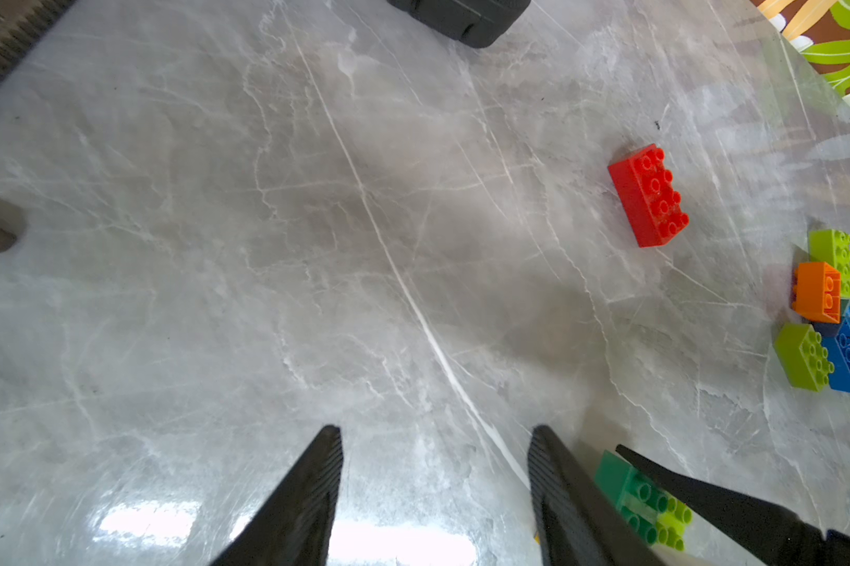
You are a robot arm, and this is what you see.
(1) What size is the loose red brick at (648,195) along its longest edge? Round it. Reply in plain English.
Solution: Around 0.06 metres long.
(2) Distance of the loose red brick at (648,195) relative to the green brick at (632,490)? Round it. Reply in plain English.
Solution: approx 0.18 metres
(3) Work out whether the green brick at (632,490) or the loose red brick at (648,195) is the more distant one. Reply in plain English.
Solution: It's the loose red brick.
